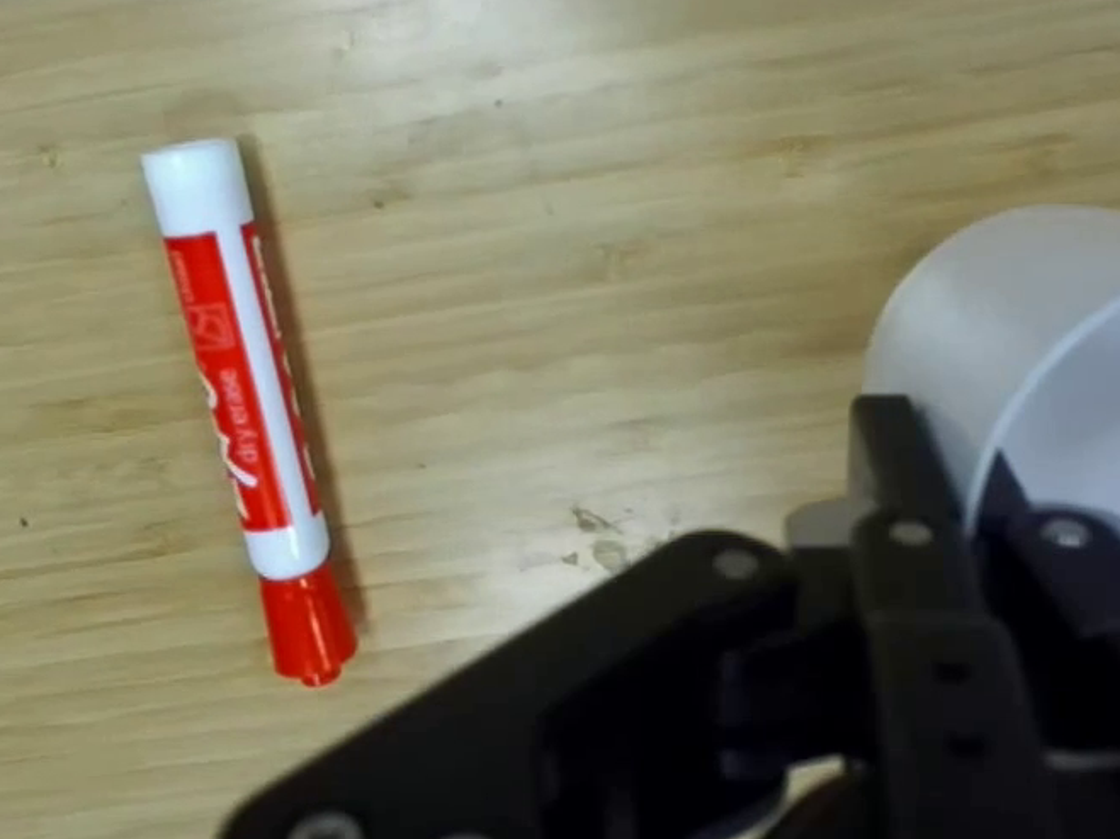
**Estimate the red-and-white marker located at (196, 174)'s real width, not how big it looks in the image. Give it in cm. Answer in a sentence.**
A gripper closing on the red-and-white marker located at (196, 174) needs an opening of about 1.7 centimeters.

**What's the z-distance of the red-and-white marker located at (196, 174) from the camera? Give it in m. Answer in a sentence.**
Measured from the camera, the red-and-white marker located at (196, 174) is 0.251 meters away.

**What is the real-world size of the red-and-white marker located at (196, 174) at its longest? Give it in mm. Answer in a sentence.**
The longest measurement of the red-and-white marker located at (196, 174) is around 124 millimeters.

